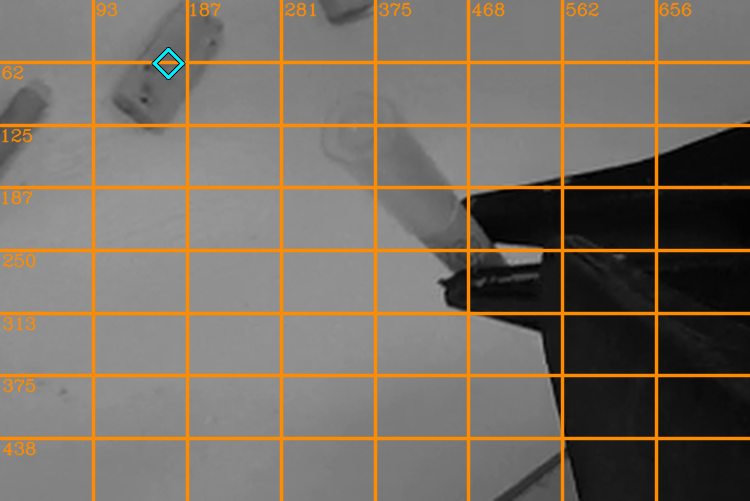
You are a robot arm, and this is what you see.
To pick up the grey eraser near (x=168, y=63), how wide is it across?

24 mm

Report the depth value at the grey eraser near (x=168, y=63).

376 mm

